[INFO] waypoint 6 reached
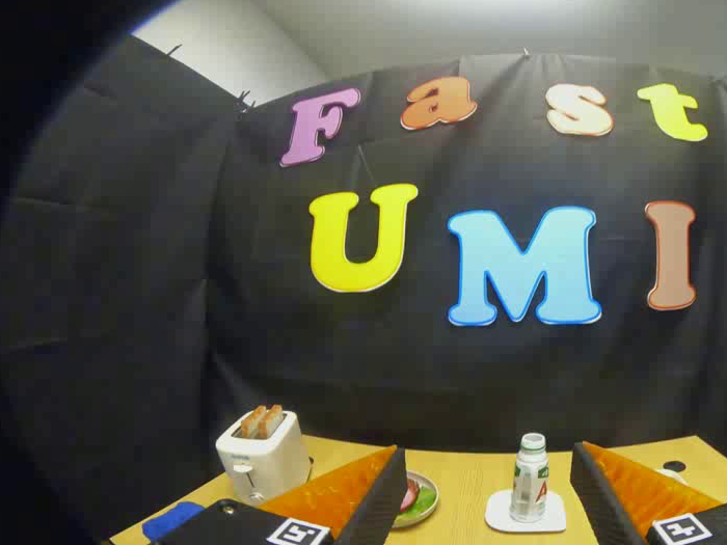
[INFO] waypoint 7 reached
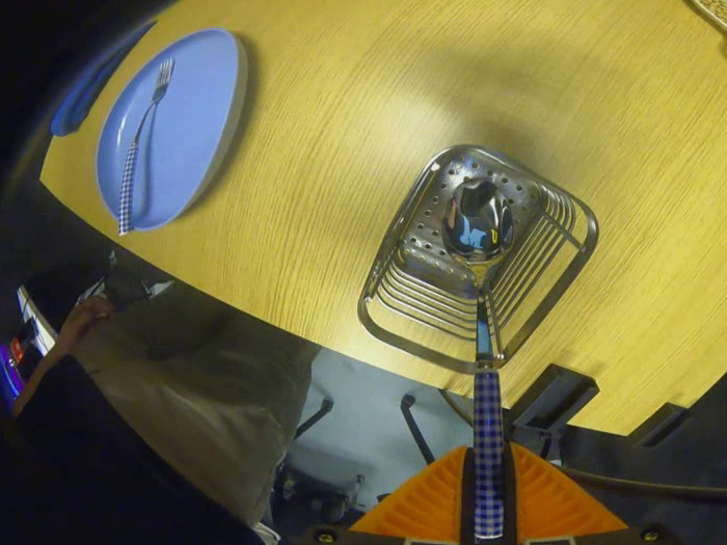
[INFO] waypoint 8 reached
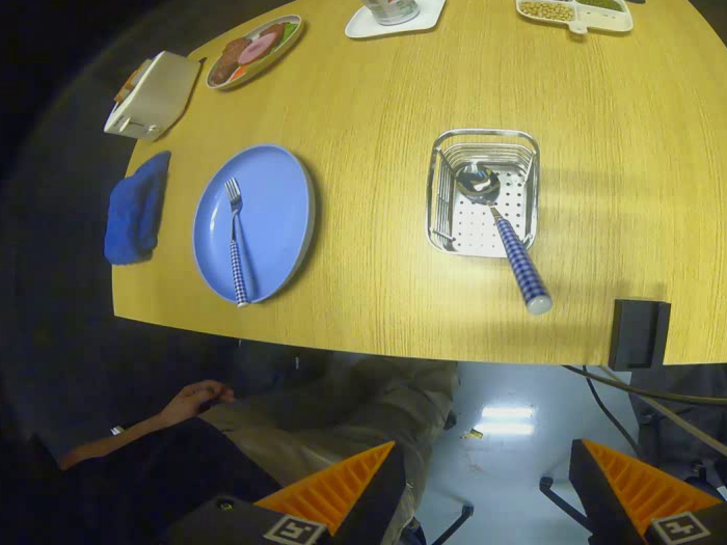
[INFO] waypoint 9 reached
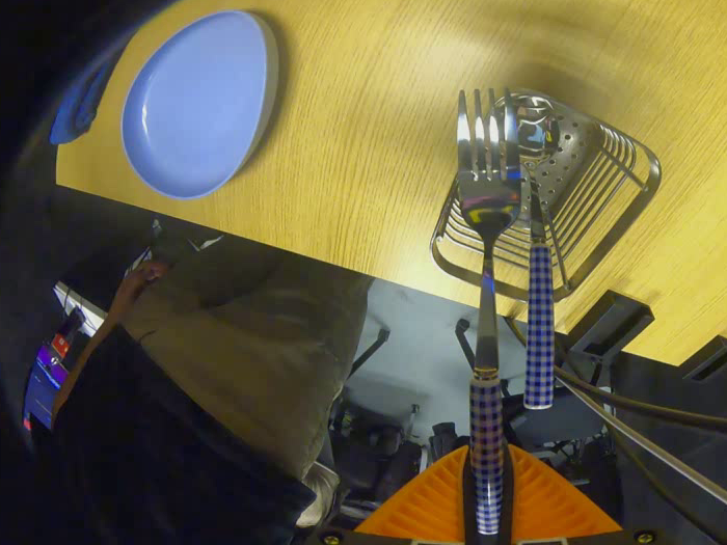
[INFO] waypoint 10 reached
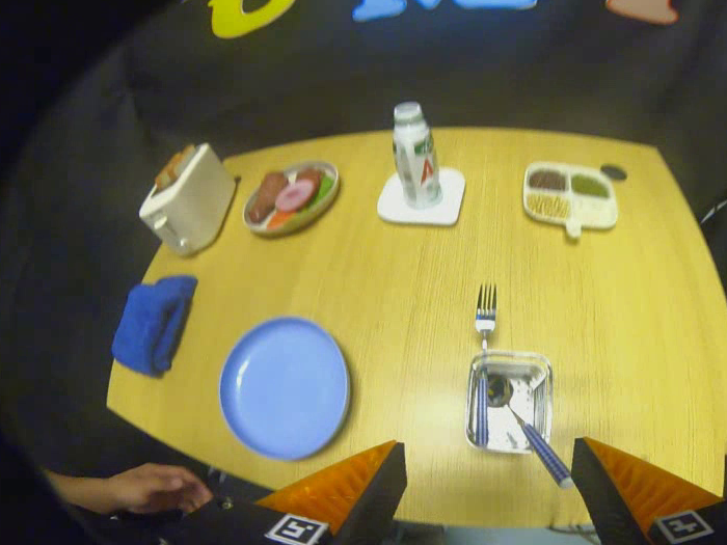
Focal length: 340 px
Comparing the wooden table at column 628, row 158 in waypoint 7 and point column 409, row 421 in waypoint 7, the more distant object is point column 409, row 421 in waypoint 7.
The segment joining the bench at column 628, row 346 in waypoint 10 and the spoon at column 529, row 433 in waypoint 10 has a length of 20.1 centimetres.
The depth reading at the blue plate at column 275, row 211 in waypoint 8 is 40.1 centimetres.
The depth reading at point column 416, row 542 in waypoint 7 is 5.8 centimetres.
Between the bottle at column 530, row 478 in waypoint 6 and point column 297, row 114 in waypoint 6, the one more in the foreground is the bottle at column 530, row 478 in waypoint 6.
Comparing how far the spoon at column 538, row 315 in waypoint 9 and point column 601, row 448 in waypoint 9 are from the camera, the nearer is the spoon at column 538, row 315 in waypoint 9.
